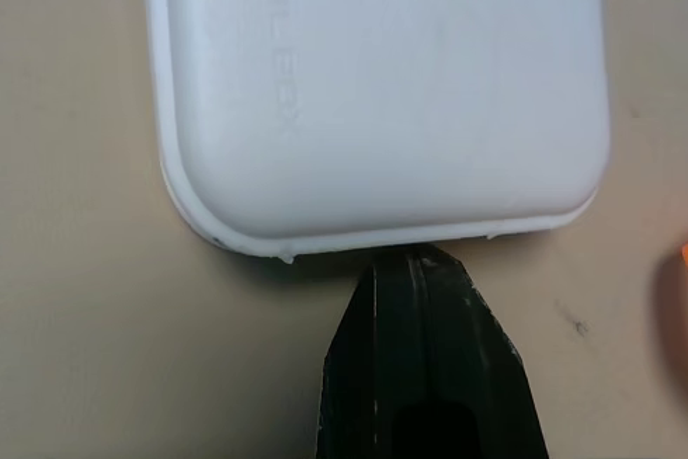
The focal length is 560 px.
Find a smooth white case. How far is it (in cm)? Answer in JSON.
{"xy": [378, 62], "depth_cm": 9.4}
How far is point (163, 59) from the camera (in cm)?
9.8
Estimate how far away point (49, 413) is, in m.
0.094
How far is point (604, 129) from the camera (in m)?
0.109
